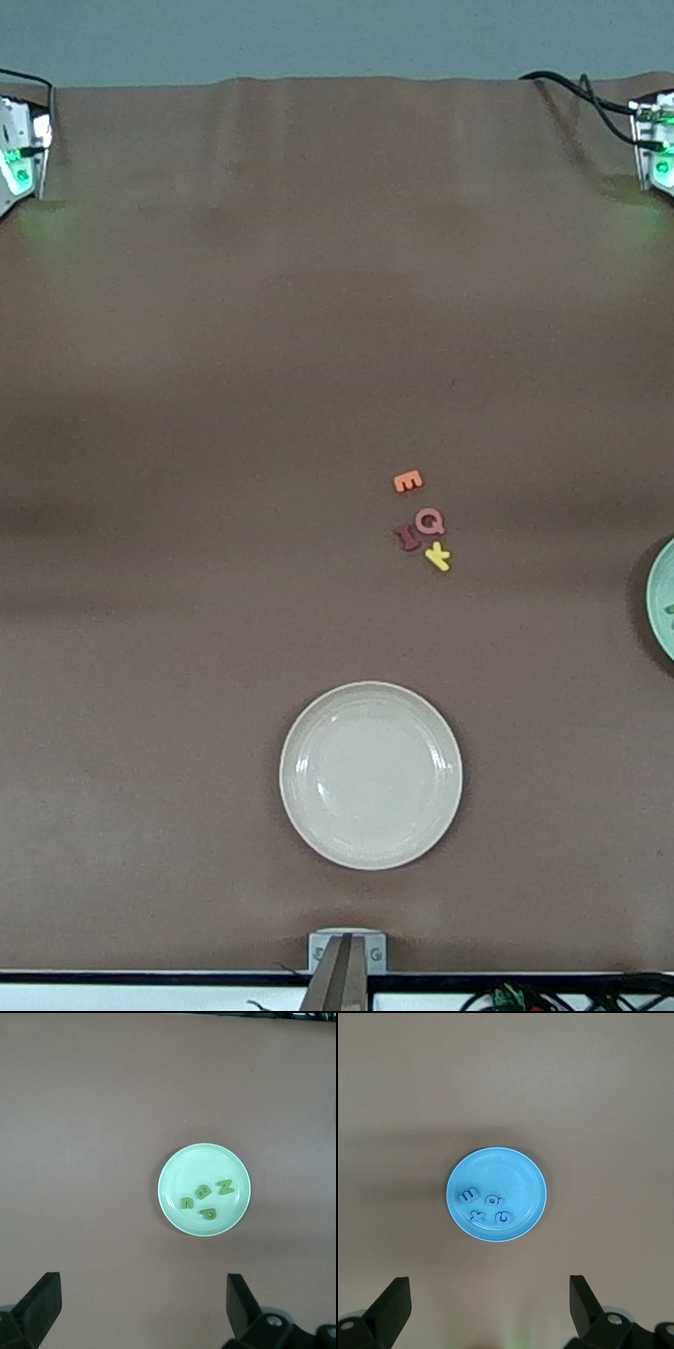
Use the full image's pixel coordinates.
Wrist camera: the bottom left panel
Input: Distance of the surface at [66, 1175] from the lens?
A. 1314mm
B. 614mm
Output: B.
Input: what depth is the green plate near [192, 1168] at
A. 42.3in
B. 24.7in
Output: B.
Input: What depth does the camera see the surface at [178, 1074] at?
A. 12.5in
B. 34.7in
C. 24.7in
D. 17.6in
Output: C.
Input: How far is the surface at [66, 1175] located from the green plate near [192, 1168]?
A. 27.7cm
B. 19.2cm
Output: A.
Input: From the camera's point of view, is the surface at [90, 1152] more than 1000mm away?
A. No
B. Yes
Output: A.
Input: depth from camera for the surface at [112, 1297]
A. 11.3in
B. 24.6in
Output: B.
